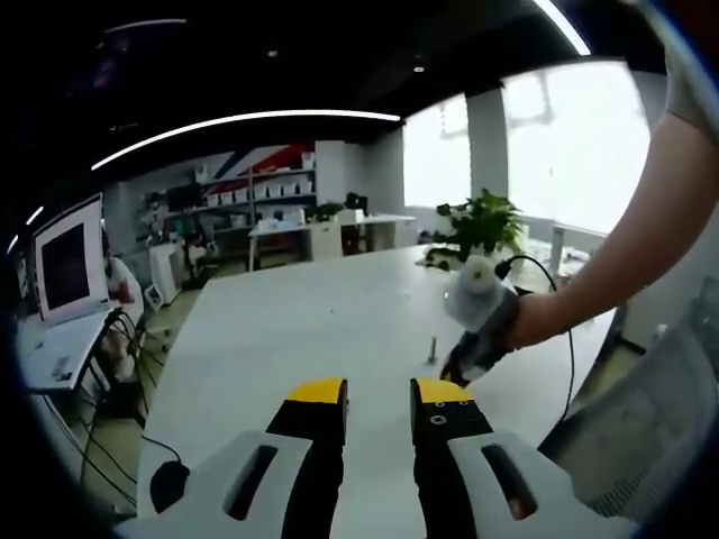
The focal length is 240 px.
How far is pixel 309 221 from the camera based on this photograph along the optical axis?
11.480 ft

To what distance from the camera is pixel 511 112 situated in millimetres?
1997

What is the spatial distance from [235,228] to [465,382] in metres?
5.518

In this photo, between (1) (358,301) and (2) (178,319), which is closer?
(1) (358,301)

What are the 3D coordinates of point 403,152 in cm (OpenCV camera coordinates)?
(58.5, -250.3, 437.3)

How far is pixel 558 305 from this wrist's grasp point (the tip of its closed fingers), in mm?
212

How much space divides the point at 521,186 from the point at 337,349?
2.740 m

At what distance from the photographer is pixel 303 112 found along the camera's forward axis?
3.421 metres

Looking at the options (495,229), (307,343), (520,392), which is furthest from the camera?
(495,229)

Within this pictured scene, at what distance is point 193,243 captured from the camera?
324.8 cm

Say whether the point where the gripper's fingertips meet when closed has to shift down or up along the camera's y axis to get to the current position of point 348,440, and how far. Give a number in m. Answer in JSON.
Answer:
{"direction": "down", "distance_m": 0.184}

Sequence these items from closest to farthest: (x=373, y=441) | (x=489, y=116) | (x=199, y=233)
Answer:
(x=373, y=441), (x=489, y=116), (x=199, y=233)

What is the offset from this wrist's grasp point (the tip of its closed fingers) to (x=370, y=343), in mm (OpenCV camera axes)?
(-8, 101, 395)

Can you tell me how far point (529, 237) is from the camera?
2266mm

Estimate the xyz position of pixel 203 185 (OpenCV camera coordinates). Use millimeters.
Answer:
(-4043, -2112, 4269)

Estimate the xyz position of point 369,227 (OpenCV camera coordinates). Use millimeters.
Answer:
(-109, -864, 4252)

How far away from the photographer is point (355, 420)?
314mm

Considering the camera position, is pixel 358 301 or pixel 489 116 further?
pixel 489 116

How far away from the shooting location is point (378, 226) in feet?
12.861

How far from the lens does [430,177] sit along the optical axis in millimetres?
3809

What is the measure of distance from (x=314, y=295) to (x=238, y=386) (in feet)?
1.472

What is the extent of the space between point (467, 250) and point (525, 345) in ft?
2.447

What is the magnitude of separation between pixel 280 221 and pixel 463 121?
10.107 ft

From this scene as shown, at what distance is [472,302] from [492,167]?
119.20 inches

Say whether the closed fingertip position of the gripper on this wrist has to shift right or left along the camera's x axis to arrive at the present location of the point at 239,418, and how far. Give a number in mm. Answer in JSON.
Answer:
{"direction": "left", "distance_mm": 219}

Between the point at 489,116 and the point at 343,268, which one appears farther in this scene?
the point at 489,116

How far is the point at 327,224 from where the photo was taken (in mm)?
3094
